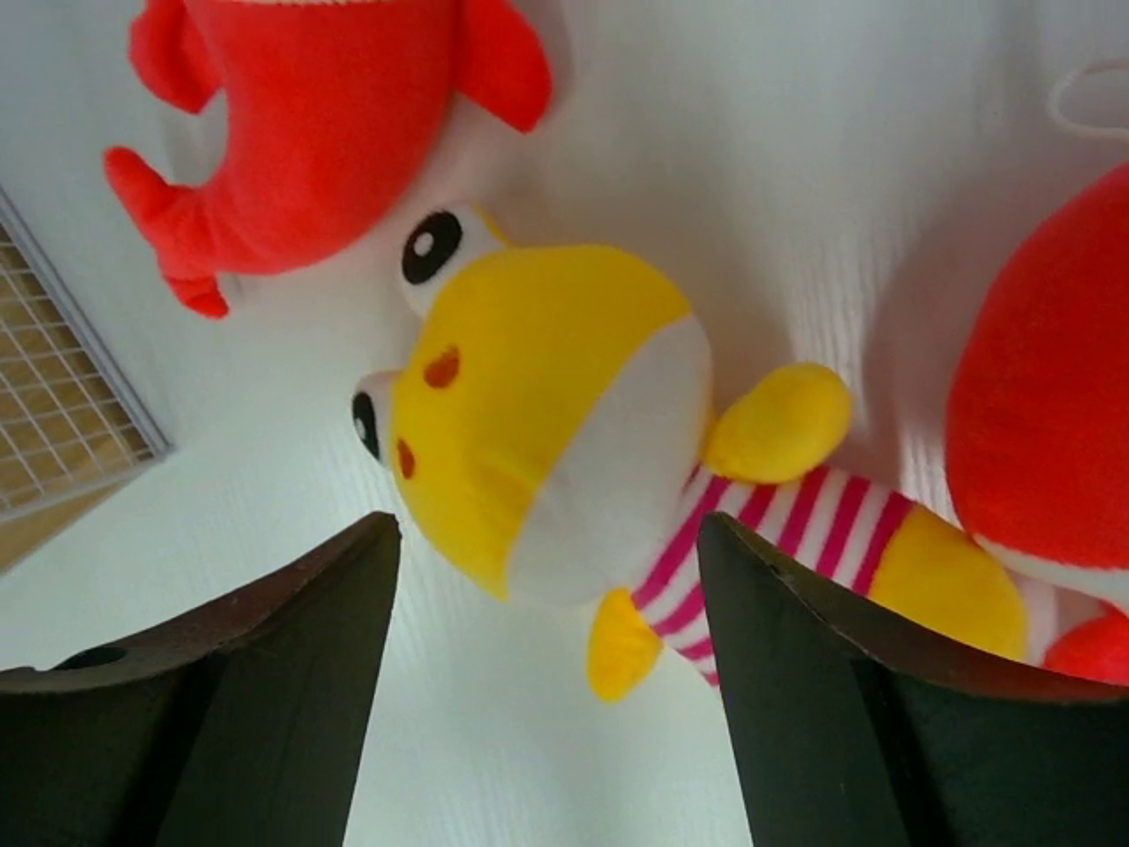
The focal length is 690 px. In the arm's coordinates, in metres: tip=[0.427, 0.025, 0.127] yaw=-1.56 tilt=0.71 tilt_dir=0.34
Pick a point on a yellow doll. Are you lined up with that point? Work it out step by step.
Yellow doll: pixel (531, 443)
Going straight down, the gripper lands at: (574, 491)
Offset right in the picture ≈ -0.011 m
Offset up in the picture ≈ 0.012 m
Picture right, in the arm's axes = (cos(yaw), sin(yaw)) = (cos(-1.56), sin(-1.56)) = (0.011, -1.000)
Picture up, in the arm's axes = (-sin(yaw), cos(yaw)) = (1.000, 0.011)
Move = offset right × picture right + offset up × picture up = -0.011 × (0.011, -1.000) + 0.012 × (1.000, 0.011) = (0.012, 0.011) m
Goal = tip + move = (0.427, 0.025) + (0.012, 0.011) = (0.439, 0.036) m
Distance to move = √(0.012² + 0.011²) = 0.016 m
Lined up (within 0.02 m)? 0.016 < 0.02, so yes
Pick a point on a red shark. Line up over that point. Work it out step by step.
Red shark: pixel (337, 106)
Going straight down, the gripper lands at: (574, 491)
Offset right in the picture ≈ -0.077 m
Offset up in the picture ≈ 0.099 m
Picture right, in the arm's axes = (cos(yaw), sin(yaw)) = (cos(-1.56), sin(-1.56)) = (0.011, -1.000)
Picture up, in the arm's axes = (-sin(yaw), cos(yaw)) = (1.000, 0.011)
Move = offset right × picture right + offset up × picture up = -0.077 × (0.011, -1.000) + 0.099 × (1.000, 0.011) = (0.098, 0.078) m
Goal = tip + move = (0.427, 0.025) + (0.098, 0.078) = (0.525, 0.103) m
Distance to move = √(0.098² + 0.078²) = 0.125 m
Already lined up (within 0.02 m)? 0.125 ≥ 0.02, so no
